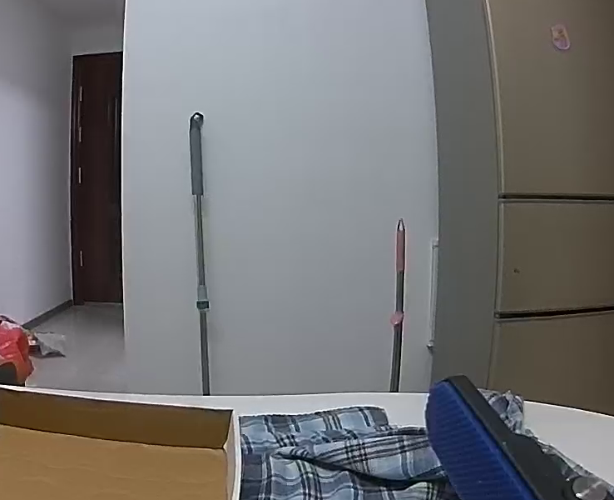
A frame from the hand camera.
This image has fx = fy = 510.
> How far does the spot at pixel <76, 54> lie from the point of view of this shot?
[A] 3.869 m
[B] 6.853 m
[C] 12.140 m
A
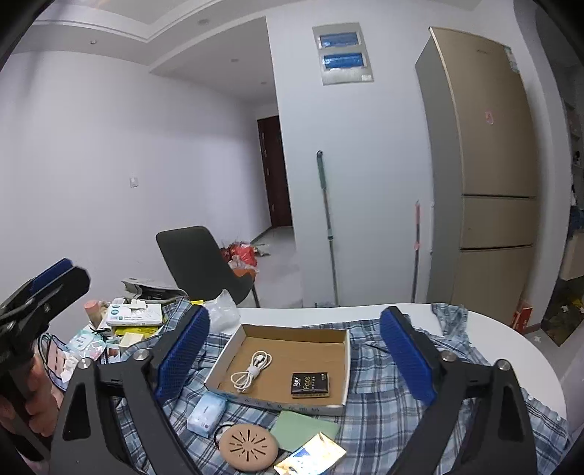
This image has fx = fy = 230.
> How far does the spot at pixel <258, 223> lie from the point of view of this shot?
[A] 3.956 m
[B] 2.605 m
A
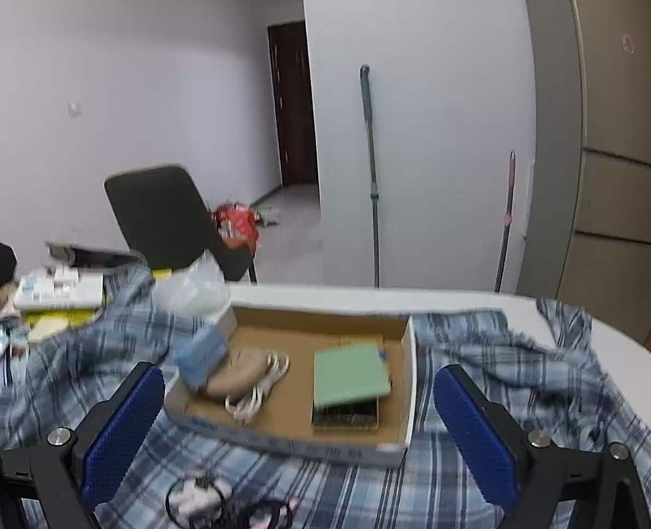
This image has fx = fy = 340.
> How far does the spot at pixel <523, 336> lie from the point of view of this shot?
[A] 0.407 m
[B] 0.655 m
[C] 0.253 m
A
